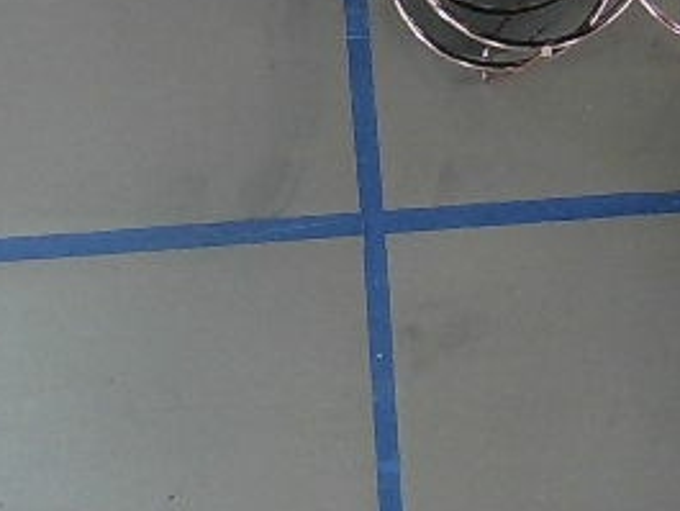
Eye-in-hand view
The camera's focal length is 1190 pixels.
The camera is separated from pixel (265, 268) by 50.2 cm.
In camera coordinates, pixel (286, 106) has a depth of 49.8 cm.
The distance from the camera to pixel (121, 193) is 49.9 cm.
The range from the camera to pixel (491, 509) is 50.8 cm.
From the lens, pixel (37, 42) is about 49.5 cm away.
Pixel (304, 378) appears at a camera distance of 50.4 cm.
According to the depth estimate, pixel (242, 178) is 50.0 cm from the camera.
